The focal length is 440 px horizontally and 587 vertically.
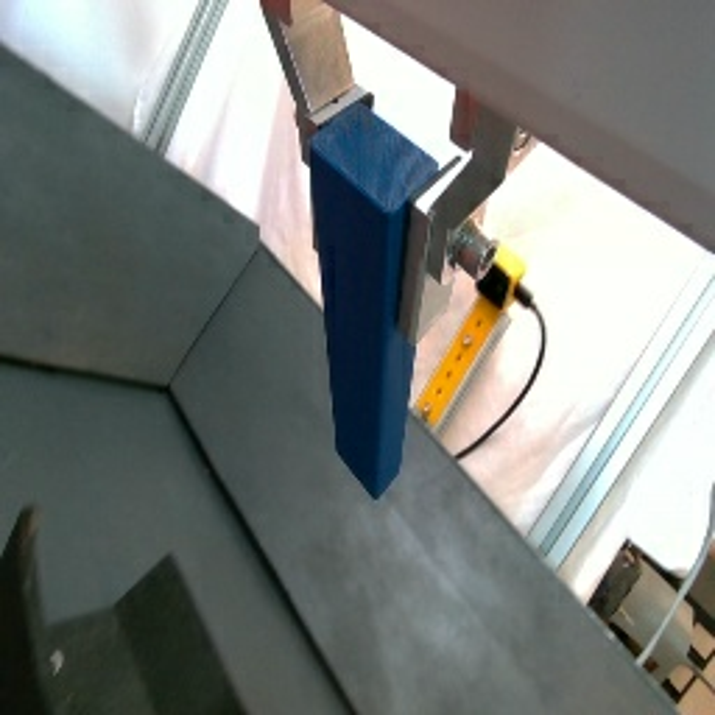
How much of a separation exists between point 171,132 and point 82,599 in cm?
83.9

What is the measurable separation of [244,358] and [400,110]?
39.1 centimetres

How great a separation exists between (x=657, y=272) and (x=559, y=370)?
0.427 ft

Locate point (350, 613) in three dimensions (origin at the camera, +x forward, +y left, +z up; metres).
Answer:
(0.381, -0.001, -0.165)

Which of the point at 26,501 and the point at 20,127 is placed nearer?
the point at 26,501

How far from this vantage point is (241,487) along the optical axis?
43.8 centimetres

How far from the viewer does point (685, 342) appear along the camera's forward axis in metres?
0.440

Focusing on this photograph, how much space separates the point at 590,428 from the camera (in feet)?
1.619

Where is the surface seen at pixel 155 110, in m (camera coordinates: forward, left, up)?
(0.918, 0.411, 0.398)

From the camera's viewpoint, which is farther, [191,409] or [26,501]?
[191,409]

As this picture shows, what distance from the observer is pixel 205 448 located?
46.0cm

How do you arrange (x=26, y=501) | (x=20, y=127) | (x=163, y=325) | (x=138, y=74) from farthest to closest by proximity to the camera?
(x=138, y=74) > (x=163, y=325) > (x=20, y=127) > (x=26, y=501)

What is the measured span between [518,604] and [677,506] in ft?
0.619

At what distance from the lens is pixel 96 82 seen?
2.901ft

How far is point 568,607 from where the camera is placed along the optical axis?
1.285ft

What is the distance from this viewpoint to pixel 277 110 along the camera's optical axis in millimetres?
785

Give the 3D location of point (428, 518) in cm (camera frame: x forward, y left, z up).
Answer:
(43.1, -7.9, -11.7)

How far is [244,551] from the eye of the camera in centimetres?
40.5

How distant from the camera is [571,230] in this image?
0.531 metres

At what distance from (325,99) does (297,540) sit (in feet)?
1.117

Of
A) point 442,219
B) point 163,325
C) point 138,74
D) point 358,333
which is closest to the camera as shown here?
point 442,219

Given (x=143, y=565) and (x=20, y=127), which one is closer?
(x=143, y=565)

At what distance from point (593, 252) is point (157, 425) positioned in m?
0.516
